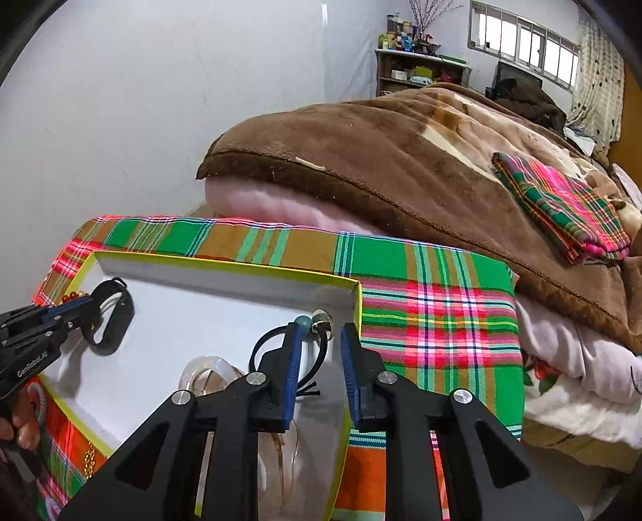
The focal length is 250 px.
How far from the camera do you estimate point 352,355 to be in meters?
0.091

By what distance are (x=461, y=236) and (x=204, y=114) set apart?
97.7 centimetres

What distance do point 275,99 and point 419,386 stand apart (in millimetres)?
1269

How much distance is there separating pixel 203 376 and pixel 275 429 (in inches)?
2.49

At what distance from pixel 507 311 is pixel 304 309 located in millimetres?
157

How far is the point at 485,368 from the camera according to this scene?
12.6cm

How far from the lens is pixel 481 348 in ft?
0.445

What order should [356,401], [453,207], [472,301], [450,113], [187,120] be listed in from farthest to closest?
[187,120]
[450,113]
[453,207]
[472,301]
[356,401]

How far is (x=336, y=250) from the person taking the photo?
0.198m

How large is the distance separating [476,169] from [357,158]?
0.250 metres

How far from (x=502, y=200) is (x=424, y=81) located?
1771 mm

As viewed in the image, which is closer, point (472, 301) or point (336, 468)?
point (336, 468)

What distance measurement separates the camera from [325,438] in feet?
0.371

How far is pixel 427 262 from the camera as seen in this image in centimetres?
18.6

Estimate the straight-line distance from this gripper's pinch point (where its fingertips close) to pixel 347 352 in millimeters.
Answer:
36

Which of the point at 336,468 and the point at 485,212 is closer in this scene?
the point at 336,468

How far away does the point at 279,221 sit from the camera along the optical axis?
273 millimetres

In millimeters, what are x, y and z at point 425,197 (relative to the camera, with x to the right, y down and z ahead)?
(139, -93, 291)

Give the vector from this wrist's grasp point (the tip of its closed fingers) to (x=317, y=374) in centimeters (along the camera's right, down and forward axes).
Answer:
(-0.2, 2.7, 0.9)

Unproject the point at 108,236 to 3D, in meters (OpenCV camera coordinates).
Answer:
(-0.286, -0.045, 0.242)

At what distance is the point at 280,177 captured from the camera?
272 mm

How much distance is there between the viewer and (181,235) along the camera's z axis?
0.744 feet

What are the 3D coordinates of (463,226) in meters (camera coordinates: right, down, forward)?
(0.177, -0.053, 0.263)

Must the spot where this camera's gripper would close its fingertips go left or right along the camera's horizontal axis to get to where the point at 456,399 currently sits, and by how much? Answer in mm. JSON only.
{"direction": "right", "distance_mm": 42}

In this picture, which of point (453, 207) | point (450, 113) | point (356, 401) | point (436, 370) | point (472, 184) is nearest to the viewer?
point (356, 401)

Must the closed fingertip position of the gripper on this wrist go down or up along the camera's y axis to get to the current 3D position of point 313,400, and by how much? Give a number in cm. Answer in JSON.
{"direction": "down", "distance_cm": 3.9}

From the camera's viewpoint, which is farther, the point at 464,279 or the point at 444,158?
the point at 444,158
